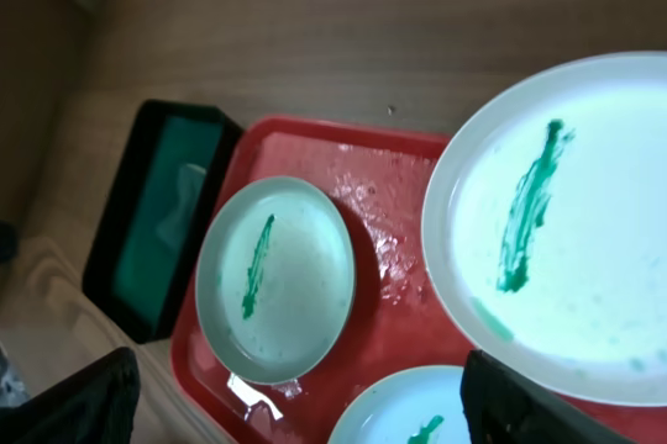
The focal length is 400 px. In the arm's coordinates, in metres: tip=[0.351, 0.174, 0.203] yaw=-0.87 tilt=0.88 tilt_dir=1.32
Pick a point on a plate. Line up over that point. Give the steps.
Plate: pixel (274, 284)
Spot straight below the gripper: (475, 341)
Offset right in the image ≈ -0.176 m
Offset up in the image ≈ 0.045 m
Image right, in the arm's axes = (cos(yaw), sin(yaw)) = (cos(-0.87), sin(-0.87)) = (0.645, -0.764)
Image up, in the arm's axes = (-sin(yaw), cos(yaw)) = (0.764, 0.645)
Move = offset right * image right + offset up * image up = -0.176 * (0.645, -0.764) + 0.045 * (0.764, 0.645) = (-0.079, 0.163) m
Target = tip + move = (0.351, 0.174) + (-0.079, 0.163) = (0.272, 0.337) m
Length of the move = sqrt((-0.079)^2 + 0.163^2) = 0.181 m
Already lined up (within 0.02 m)? 0.181 >= 0.02, so no
